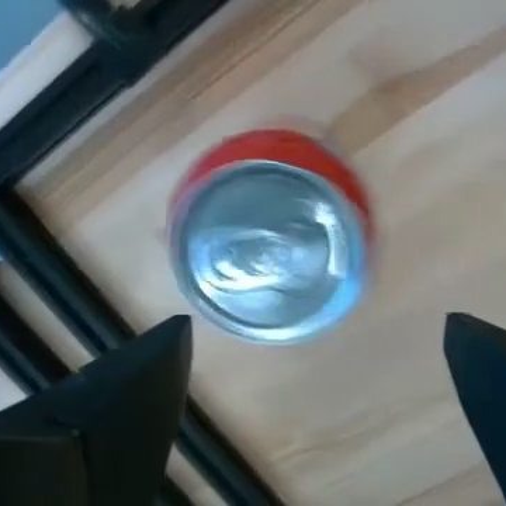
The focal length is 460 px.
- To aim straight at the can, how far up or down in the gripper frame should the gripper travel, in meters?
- 0.023 m up
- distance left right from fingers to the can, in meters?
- 0.013 m to the left
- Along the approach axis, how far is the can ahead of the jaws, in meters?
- Approximately 0.022 m
